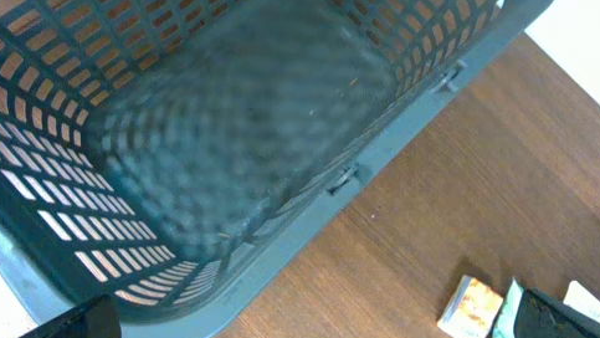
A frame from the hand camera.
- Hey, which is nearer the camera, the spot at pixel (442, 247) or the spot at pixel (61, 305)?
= spot at pixel (61, 305)
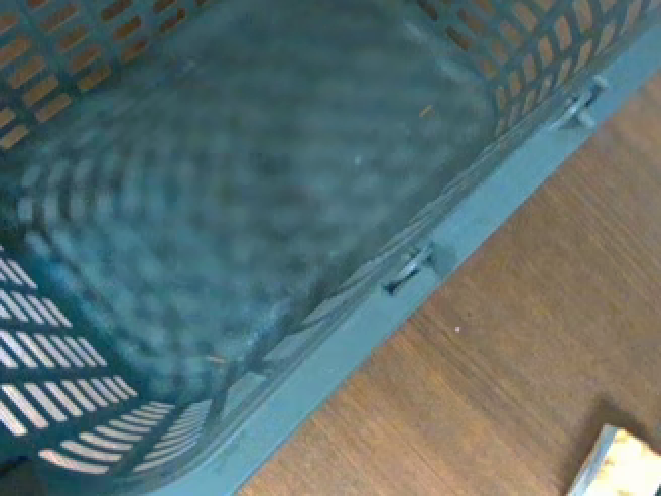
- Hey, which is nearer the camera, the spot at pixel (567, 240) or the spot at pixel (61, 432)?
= spot at pixel (61, 432)
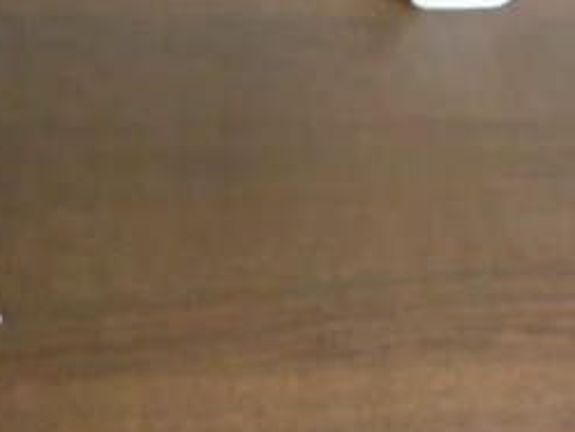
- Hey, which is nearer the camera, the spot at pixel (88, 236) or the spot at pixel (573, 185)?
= spot at pixel (88, 236)
